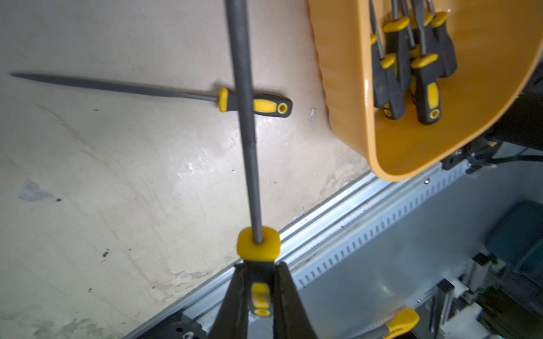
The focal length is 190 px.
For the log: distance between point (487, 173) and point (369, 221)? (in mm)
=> 256 mm
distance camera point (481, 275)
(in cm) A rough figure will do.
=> 53 cm
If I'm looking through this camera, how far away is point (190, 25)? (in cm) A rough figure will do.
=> 12 cm
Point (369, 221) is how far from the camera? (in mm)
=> 278 mm
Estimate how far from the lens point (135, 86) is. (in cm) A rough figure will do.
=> 13 cm
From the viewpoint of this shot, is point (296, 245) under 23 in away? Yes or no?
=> yes
